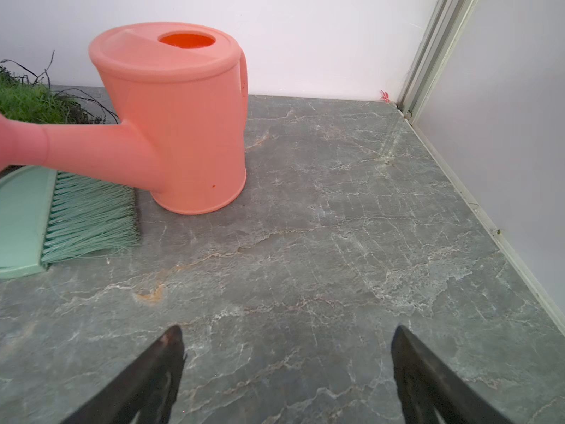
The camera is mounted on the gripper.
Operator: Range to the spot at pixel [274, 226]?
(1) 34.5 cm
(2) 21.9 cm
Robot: 2
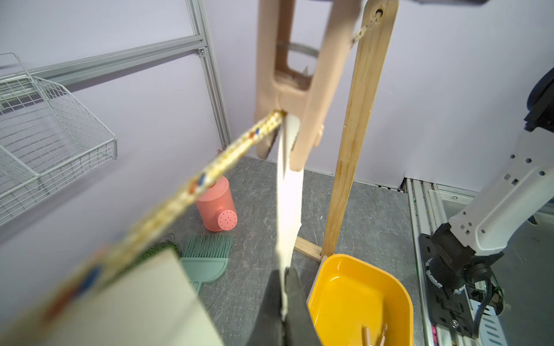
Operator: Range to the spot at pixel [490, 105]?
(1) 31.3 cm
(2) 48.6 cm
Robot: 2
